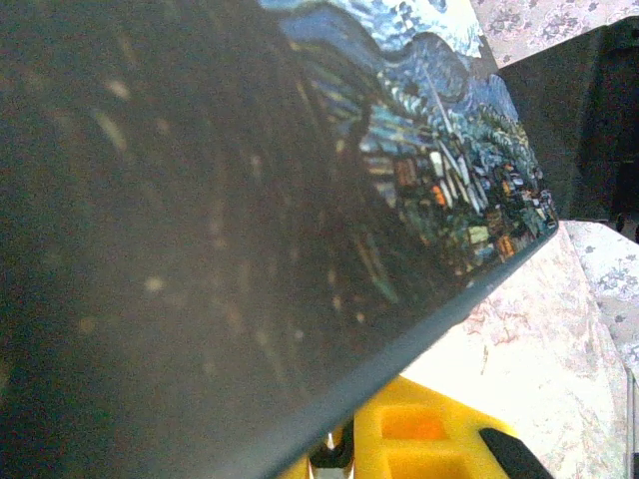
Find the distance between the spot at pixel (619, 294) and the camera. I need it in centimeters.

60.6 centimeters, roughly.

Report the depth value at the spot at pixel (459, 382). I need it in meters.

About 0.193 meters.

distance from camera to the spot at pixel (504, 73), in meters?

The camera is 0.123 meters from the spot at pixel (504, 73).

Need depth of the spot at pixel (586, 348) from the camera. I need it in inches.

16.9 inches.

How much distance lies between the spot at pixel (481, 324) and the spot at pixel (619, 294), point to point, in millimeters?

It's about 522 millimeters.

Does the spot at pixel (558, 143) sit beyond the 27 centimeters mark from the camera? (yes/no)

No.

